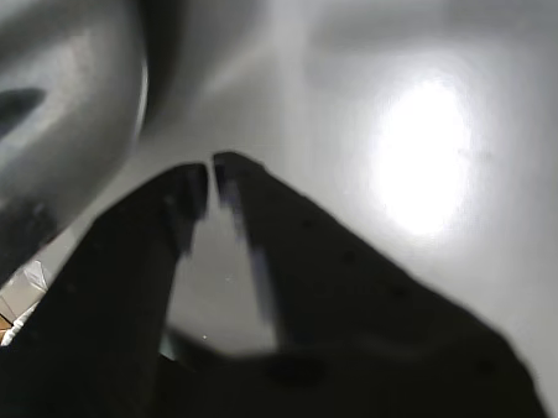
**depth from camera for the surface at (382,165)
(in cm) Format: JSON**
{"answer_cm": 14.9}

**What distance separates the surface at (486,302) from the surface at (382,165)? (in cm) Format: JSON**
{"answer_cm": 5.8}

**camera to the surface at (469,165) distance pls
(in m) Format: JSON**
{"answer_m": 0.133}

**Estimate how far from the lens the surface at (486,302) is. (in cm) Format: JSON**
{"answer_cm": 16.0}

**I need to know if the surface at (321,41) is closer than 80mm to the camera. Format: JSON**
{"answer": false}

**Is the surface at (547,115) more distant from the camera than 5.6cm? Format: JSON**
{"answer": true}

